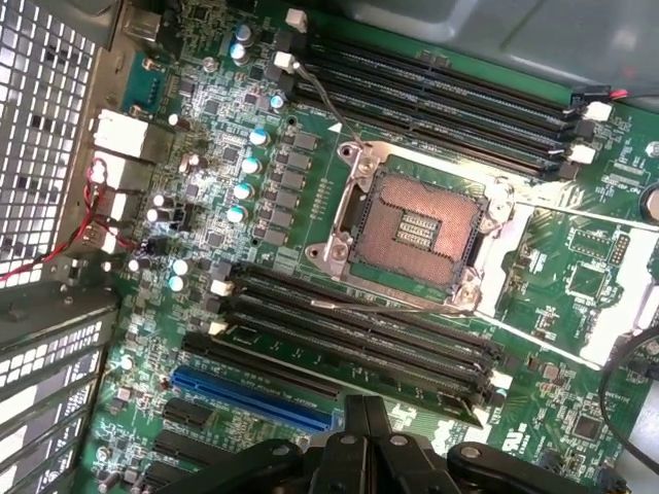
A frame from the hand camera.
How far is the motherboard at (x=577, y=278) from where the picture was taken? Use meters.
0.210 meters
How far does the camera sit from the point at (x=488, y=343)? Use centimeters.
20.9 centimeters
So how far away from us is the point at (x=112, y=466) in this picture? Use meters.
0.237 meters
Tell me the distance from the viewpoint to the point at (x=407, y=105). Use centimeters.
20.4 centimeters
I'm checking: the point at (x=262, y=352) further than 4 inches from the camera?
Yes
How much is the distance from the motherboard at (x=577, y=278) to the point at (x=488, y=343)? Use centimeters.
5.8 centimeters
